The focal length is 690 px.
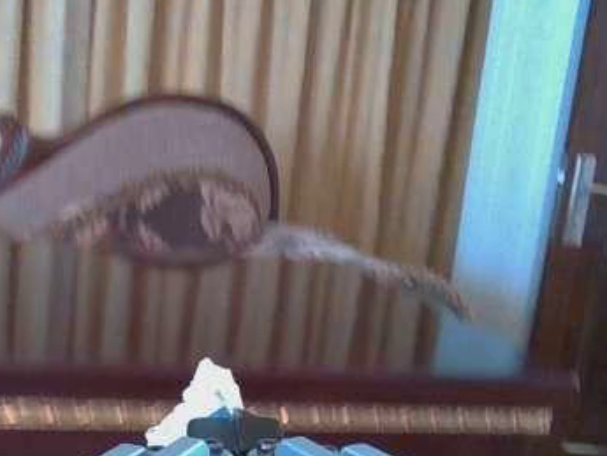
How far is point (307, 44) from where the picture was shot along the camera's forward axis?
2697 mm

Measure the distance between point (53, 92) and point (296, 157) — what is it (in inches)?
37.31

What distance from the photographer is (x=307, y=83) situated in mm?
2724

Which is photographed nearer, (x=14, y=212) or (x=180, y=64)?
(x=14, y=212)

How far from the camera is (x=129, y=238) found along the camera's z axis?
1.72 meters

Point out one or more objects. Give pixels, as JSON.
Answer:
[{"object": "small white paper wad", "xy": [204, 384]}]

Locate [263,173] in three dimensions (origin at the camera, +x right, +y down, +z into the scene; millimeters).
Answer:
(-125, -164, 2106)

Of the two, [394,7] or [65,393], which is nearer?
[65,393]

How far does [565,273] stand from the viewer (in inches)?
80.67

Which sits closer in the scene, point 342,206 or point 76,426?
point 76,426

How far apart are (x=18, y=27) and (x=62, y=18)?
15.4 cm

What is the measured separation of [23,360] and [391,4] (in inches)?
101.26

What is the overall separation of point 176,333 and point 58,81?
81.33 inches

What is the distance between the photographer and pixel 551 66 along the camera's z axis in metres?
2.15

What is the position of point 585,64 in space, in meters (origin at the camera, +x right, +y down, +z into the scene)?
(0.742, -0.434, 1.997)

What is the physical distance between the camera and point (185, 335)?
0.49 meters

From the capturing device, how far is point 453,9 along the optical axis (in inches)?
113.86

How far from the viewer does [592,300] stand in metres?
2.07
